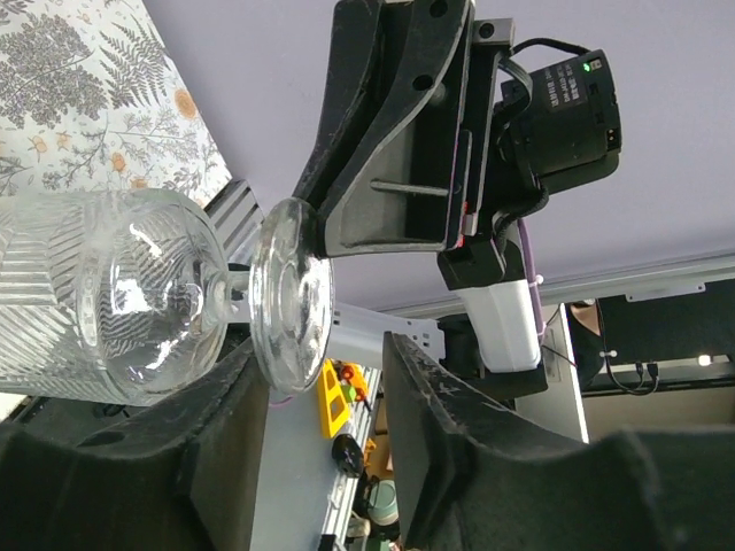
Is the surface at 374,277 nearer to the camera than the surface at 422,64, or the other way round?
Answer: The surface at 422,64, it seems.
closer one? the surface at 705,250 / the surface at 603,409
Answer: The surface at 705,250 sits closer.
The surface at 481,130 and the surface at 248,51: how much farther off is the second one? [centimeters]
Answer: The surface at 248,51 is 45.1 cm farther back.
